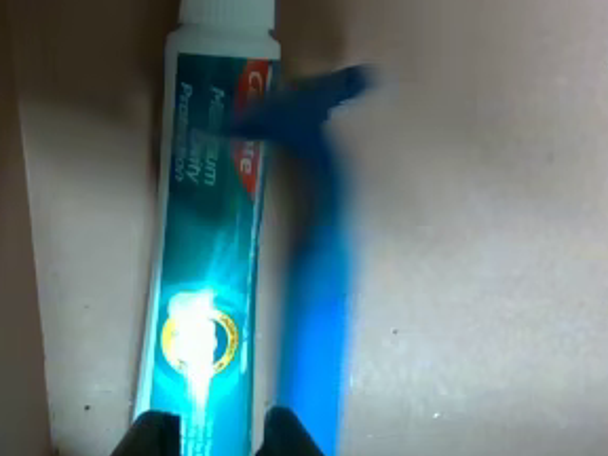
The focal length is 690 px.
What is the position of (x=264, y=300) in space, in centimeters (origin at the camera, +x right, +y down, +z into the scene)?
(-0.9, 1.6, 15.3)

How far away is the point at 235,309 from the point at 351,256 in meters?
0.034

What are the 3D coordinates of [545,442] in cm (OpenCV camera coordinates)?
(5.5, 4.9, 16.9)

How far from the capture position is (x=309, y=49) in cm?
14.2

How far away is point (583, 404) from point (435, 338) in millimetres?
38

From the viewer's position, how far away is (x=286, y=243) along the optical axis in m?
0.151

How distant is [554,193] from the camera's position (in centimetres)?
15.6

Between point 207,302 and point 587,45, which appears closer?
point 207,302

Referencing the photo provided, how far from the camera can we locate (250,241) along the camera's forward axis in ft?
0.424

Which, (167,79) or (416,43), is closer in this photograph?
(167,79)

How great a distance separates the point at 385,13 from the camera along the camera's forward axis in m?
0.143

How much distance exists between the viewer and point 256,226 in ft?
0.428

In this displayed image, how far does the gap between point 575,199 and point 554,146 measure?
0.013 metres

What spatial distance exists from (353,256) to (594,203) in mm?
53

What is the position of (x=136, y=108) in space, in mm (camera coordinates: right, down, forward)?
(-35, -25, 140)

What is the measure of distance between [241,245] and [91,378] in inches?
2.08

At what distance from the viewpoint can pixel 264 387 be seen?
15.7cm

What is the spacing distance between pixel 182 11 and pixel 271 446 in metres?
0.078

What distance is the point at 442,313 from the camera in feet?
0.522

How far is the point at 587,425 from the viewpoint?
170mm
